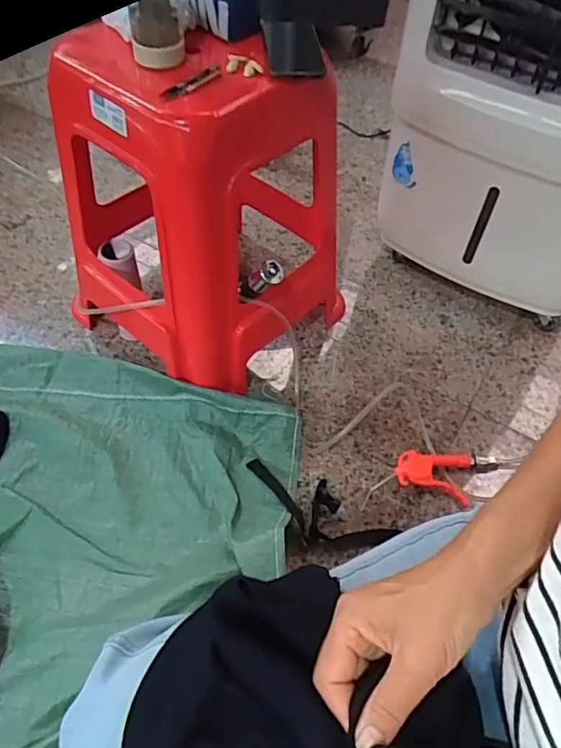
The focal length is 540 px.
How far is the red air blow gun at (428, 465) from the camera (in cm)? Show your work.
Opposite edges: (394, 470), (473, 498)
True size ≈ 13.9 cm
Size in the image = √((473 − 394)² + (498 − 470)²) = 84 px
Depth = focal length × true size / size in the image = 540 × 13.9 / 84 = 89.4 cm
